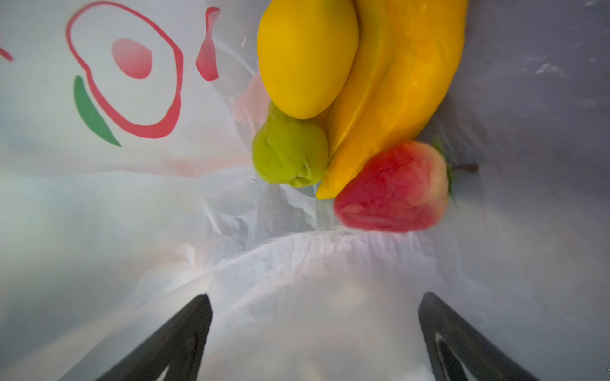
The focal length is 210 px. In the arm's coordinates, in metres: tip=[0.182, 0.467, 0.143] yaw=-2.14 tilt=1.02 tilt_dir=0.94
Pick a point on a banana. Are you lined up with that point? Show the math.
Banana: at (396, 83)
Where the gripper would land if it went straight down: (458, 218)
Offset right in the image ≈ -0.031 m
Offset up in the image ≈ 0.085 m
Image right, in the arm's axes = (cos(yaw), sin(yaw)) = (cos(-2.14), sin(-2.14)) = (-0.539, -0.842)
Image up, in the arm's axes = (-sin(yaw), cos(yaw)) = (0.842, -0.539)
Move = offset right × image right + offset up × image up = -0.031 × (-0.539, -0.842) + 0.085 × (0.842, -0.539) = (0.088, -0.020) m
Goal = tip + move = (0.182, 0.467) + (0.088, -0.020) = (0.270, 0.447) m
Length of the move = √(0.088² + (-0.020)²) = 0.090 m
Lined up (within 0.02 m)? 0.090 ≥ 0.02, so no
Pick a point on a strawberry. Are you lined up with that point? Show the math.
Strawberry: at (392, 188)
Where the gripper would land if it went straight down: (458, 218)
Offset right in the image ≈ -0.013 m
Offset up in the image ≈ 0.033 m
Image right, in the arm's axes = (cos(yaw), sin(yaw)) = (cos(-2.14), sin(-2.14)) = (-0.539, -0.842)
Image up, in the arm's axes = (-sin(yaw), cos(yaw)) = (0.842, -0.539)
Move = offset right × image right + offset up × image up = -0.013 × (-0.539, -0.842) + 0.033 × (0.842, -0.539) = (0.035, -0.007) m
Goal = tip + move = (0.182, 0.467) + (0.035, -0.007) = (0.217, 0.460) m
Length of the move = √(0.035² + (-0.007)²) = 0.036 m
Lined up (within 0.02 m)? 0.036 ≥ 0.02, so no
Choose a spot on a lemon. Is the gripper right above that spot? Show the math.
Lemon: at (307, 56)
Where the gripper would land if it went straight down: (458, 218)
Offset right in the image ≈ -0.064 m
Offset up in the image ≈ 0.098 m
Image right, in the arm's axes = (cos(yaw), sin(yaw)) = (cos(-2.14), sin(-2.14)) = (-0.539, -0.842)
Image up, in the arm's axes = (-sin(yaw), cos(yaw)) = (0.842, -0.539)
Move = offset right × image right + offset up × image up = -0.064 × (-0.539, -0.842) + 0.098 × (0.842, -0.539) = (0.117, 0.001) m
Goal = tip + move = (0.182, 0.467) + (0.117, 0.001) = (0.299, 0.468) m
Length of the move = √(0.117² + 0.001²) = 0.117 m
Lined up (within 0.02 m)? 0.117 ≥ 0.02, so no
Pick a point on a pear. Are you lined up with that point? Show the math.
Pear: at (288, 156)
Where the gripper would land if it went straight down: (458, 218)
Offset right in the image ≈ -0.084 m
Offset up in the image ≈ 0.038 m
Image right, in the arm's axes = (cos(yaw), sin(yaw)) = (cos(-2.14), sin(-2.14)) = (-0.539, -0.842)
Image up, in the arm's axes = (-sin(yaw), cos(yaw)) = (0.842, -0.539)
Move = offset right × image right + offset up × image up = -0.084 × (-0.539, -0.842) + 0.038 × (0.842, -0.539) = (0.077, 0.050) m
Goal = tip + move = (0.182, 0.467) + (0.077, 0.050) = (0.259, 0.517) m
Length of the move = √(0.077² + 0.050²) = 0.092 m
Lined up (within 0.02 m)? 0.092 ≥ 0.02, so no
